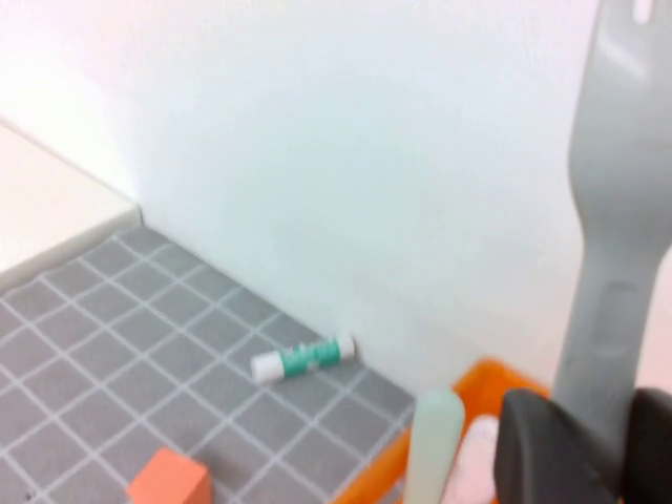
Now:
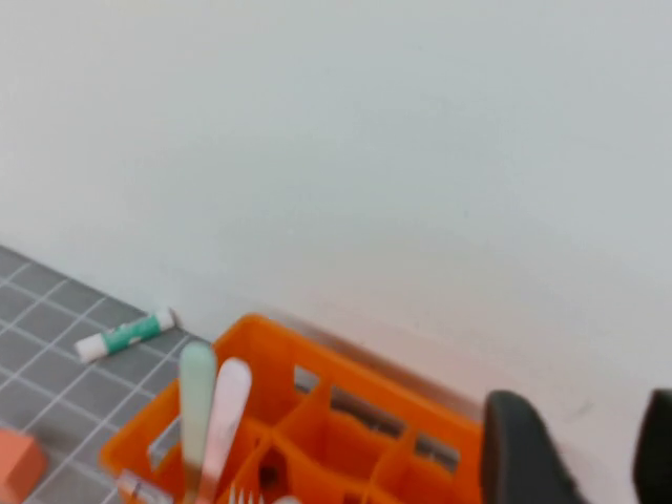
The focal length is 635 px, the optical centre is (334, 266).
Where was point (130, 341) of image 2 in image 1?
[308, 366]
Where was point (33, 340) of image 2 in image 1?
[204, 349]
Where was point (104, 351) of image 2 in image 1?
[281, 373]
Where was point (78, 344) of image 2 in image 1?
[254, 361]
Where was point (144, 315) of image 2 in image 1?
[320, 337]
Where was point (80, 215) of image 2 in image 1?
[273, 220]
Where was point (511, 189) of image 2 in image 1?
out of view
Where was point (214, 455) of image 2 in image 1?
out of view
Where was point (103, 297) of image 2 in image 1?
[277, 312]
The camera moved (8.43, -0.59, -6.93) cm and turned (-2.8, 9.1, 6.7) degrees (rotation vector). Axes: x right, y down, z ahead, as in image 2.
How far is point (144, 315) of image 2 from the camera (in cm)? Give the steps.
In image 1: (320, 337)
Lens distortion: small
Without the rotation = (320, 337) rotated by (2.8, -9.1, -6.7) degrees = (225, 314)
Shift in x = 225 - 144 = 81 px
Pixels from centre = 225 - 334 = -109 px
Depth = (focal length * move right - pixels from centre * move ahead) / shift = (635 * 8.43 - (-109) * (-6.93)) / 81 = (5353.05 - 755.37) / 81 = 4597.68 / 81 = 56.8 cm
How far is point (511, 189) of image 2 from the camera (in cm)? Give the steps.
In image 1: out of view, so can't triangulate
Estimated depth ≈ 32.3 cm
